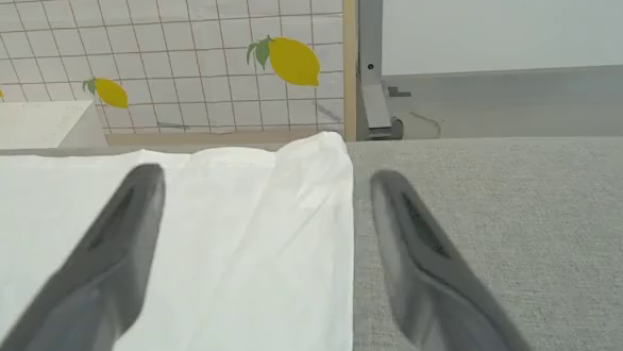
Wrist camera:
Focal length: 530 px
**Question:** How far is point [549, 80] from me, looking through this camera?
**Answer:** 106.5 centimeters

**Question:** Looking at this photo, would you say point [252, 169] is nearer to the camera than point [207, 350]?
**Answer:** no

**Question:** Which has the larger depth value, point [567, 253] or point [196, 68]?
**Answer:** point [196, 68]

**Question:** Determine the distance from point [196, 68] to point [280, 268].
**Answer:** 66.0 centimeters

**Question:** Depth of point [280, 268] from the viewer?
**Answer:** 27.8 centimeters

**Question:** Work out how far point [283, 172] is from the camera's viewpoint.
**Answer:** 34.8 centimeters

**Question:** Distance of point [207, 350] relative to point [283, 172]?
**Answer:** 13.9 centimeters

